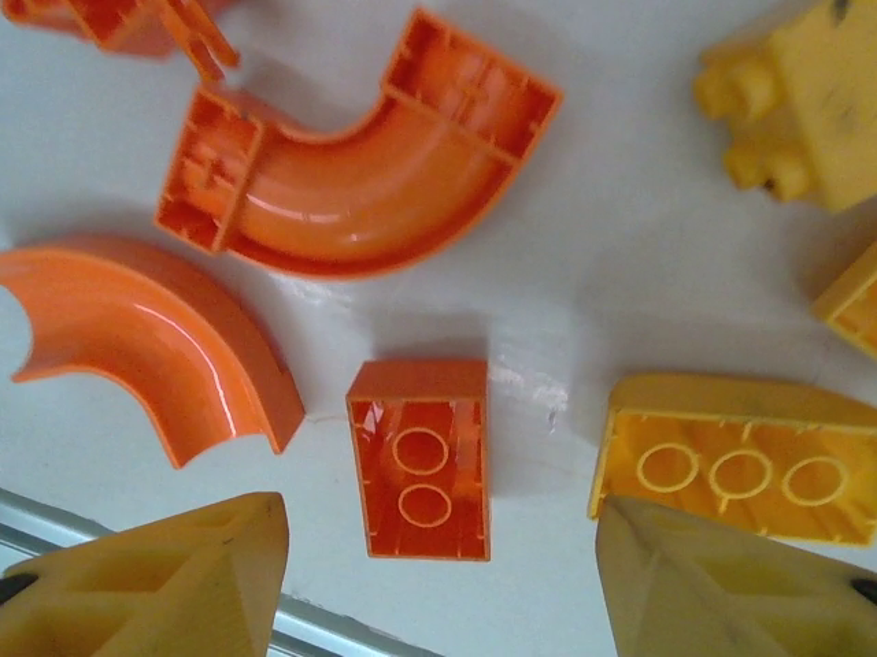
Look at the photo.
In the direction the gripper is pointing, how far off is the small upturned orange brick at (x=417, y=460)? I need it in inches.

around 1.3 in

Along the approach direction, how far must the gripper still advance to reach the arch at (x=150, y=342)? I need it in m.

around 0.049 m

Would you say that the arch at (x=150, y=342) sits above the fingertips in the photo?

yes

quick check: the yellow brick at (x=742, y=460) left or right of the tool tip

right

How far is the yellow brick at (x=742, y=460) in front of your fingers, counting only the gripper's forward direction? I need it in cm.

around 2.5 cm

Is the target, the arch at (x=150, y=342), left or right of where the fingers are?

left

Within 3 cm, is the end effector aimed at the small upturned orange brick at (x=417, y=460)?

yes

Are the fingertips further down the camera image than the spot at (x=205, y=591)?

no

